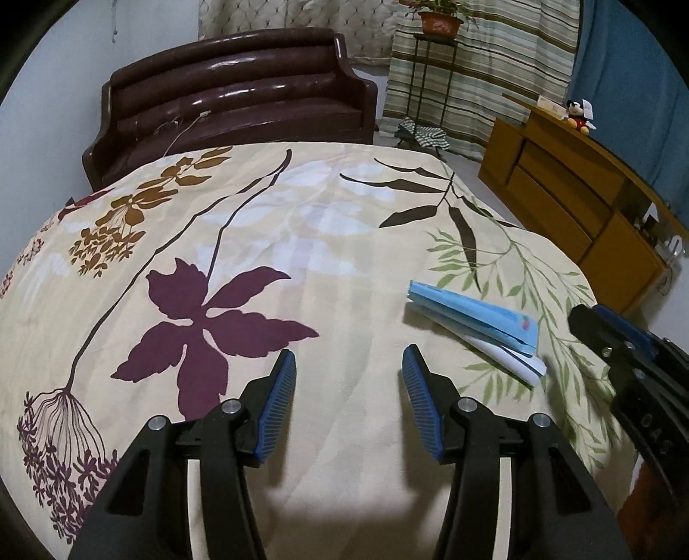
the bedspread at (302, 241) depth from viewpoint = 18.3 centimetres
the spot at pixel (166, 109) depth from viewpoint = 115.3 centimetres
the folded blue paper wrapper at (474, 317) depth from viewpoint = 13.1 centimetres
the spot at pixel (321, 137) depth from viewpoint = 143.4 centimetres
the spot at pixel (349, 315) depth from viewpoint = 14.9 centimetres
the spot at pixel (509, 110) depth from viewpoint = 133.0 centimetres
